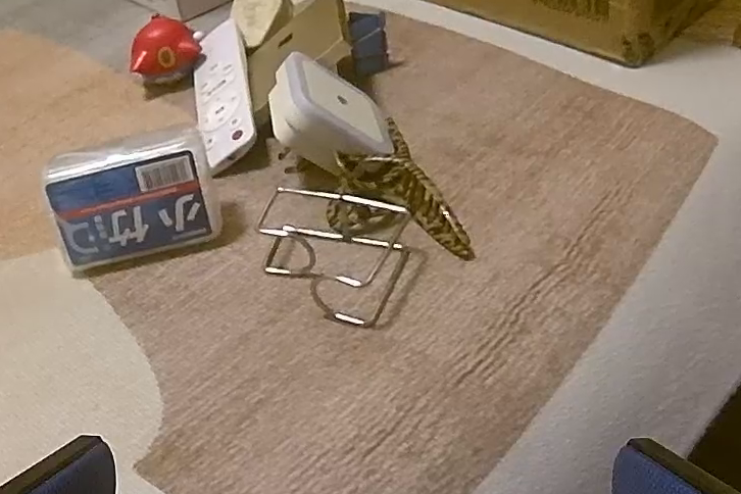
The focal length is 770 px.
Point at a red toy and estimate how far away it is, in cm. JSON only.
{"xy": [164, 50], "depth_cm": 48.2}
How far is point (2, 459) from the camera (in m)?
0.294
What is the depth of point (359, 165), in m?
0.385
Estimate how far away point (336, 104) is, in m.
0.388
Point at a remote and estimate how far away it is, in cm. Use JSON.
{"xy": [227, 128], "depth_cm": 43.0}
